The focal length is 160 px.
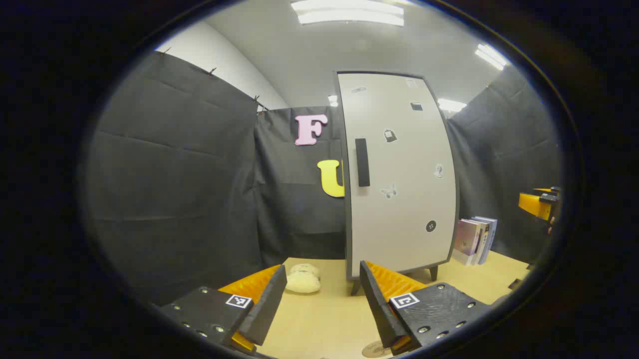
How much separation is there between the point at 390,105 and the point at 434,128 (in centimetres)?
18.7

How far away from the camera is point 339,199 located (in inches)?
47.22

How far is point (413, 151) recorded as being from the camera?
448 millimetres

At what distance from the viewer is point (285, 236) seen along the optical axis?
1168mm

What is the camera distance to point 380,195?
17.76 inches

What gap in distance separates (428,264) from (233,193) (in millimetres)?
1200

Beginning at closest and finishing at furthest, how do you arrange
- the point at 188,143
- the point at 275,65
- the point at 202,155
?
1. the point at 188,143
2. the point at 202,155
3. the point at 275,65

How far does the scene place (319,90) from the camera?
2.985 m

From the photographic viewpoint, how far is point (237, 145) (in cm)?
112.5

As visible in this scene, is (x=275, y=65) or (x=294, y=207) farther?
(x=275, y=65)

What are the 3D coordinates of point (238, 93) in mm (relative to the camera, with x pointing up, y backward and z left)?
(918, -1135, 752)

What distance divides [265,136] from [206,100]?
68.4cm

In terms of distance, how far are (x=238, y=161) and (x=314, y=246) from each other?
95.4 cm

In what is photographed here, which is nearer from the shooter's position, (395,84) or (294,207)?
(395,84)

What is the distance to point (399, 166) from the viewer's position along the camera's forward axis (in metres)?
0.451

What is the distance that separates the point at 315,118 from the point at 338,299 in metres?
1.597

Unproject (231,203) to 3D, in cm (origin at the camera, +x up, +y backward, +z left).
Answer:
(-18.1, -98.1, 61.1)

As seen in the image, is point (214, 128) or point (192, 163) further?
point (214, 128)

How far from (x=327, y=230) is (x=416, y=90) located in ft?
3.733

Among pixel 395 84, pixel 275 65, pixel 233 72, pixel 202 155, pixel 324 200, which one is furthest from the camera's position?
pixel 275 65

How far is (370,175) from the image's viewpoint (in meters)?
0.461

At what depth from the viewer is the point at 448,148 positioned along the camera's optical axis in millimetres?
423

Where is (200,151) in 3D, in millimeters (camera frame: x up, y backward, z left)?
(210, -779, 742)
